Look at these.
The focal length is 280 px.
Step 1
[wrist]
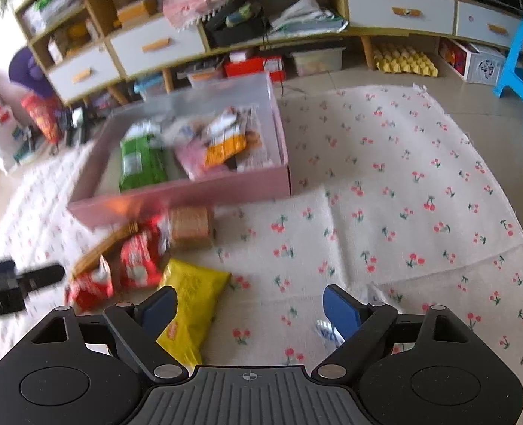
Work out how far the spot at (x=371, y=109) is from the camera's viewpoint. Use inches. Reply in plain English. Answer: Roughly 13 inches.
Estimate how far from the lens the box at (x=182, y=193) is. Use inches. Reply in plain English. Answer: Close to 10 inches.
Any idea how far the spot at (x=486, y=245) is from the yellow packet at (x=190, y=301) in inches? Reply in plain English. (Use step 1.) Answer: Close to 10 inches.
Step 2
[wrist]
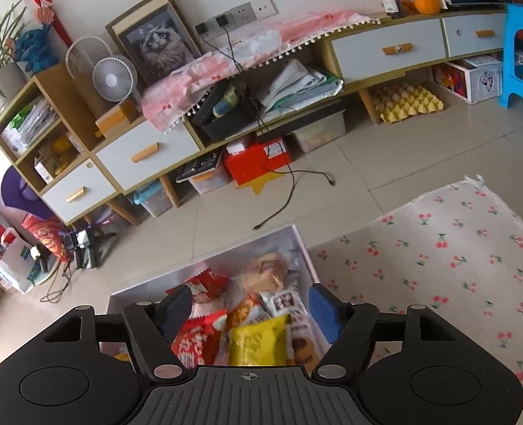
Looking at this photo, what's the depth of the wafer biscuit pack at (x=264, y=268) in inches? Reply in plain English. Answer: The camera is 10 inches from the wafer biscuit pack at (x=264, y=268).
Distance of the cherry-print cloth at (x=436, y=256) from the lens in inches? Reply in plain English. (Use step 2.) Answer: About 9 inches.
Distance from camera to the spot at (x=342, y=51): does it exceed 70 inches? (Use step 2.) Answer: No
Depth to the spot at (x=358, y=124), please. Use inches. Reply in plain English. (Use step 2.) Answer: The spot at (x=358, y=124) sits about 41 inches away.
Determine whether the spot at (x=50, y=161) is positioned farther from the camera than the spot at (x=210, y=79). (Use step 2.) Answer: Yes
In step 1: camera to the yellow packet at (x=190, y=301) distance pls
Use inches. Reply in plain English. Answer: I'd estimate 8 inches.
